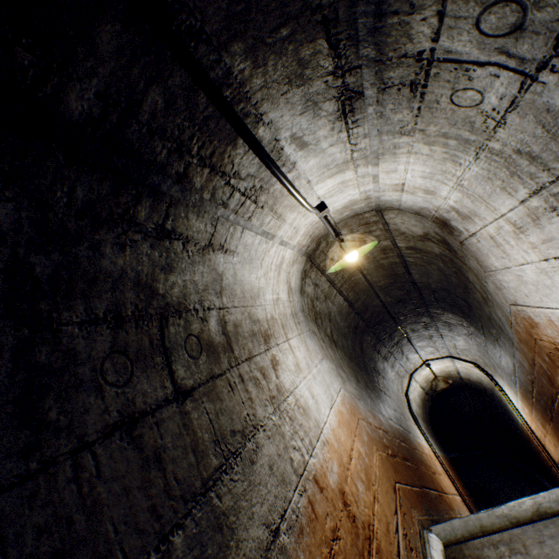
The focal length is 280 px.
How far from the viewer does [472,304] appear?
3436 mm

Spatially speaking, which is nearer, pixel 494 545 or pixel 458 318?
pixel 494 545

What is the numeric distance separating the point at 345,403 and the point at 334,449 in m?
0.78

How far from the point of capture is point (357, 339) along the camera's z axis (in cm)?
413

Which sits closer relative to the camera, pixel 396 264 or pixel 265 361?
pixel 265 361

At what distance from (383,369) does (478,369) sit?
6.63 feet

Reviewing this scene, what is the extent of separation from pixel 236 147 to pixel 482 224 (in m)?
1.78

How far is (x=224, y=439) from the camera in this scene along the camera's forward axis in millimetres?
1182

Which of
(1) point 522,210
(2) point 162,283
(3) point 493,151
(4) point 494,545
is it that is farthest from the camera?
(4) point 494,545

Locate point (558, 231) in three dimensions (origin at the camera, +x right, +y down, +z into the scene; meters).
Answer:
(1.33, -0.23, 1.34)

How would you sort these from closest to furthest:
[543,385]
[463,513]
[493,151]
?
[493,151] < [543,385] < [463,513]

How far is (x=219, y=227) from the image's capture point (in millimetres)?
1446

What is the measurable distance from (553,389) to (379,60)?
3.43 metres

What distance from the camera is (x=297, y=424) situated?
1.76m

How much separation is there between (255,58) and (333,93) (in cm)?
39

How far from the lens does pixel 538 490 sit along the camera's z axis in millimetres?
6812

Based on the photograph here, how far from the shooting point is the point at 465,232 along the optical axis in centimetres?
229

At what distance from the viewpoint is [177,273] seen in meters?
1.23

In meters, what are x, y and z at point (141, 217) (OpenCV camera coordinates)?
(-0.50, -0.22, 1.00)

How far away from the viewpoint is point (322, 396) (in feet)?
7.73

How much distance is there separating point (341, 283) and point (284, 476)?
248 cm

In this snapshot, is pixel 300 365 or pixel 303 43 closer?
pixel 303 43

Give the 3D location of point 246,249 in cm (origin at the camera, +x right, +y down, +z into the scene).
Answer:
(-21, -19, 178)
